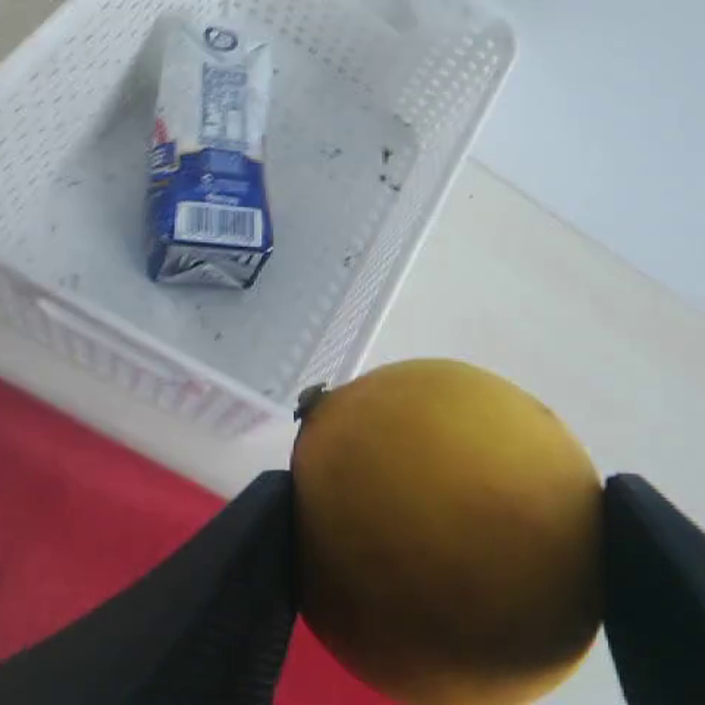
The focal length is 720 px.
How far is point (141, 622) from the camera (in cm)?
7.5
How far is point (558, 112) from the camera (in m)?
0.364
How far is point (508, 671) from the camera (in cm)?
6.6
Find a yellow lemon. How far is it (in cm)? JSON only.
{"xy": [447, 525], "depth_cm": 9.7}
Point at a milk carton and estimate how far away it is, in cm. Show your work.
Position in the image: (206, 154)
Edges: (150, 152), (263, 152)
Size in pixels = 263 - 150 = 113 px
Physical size ~ 4.4 cm
Depth = focal length * physical size / size in pixels = 720 * 4.4 / 113 = 28.0 cm
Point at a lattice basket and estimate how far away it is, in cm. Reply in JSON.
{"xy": [360, 221], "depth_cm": 36.7}
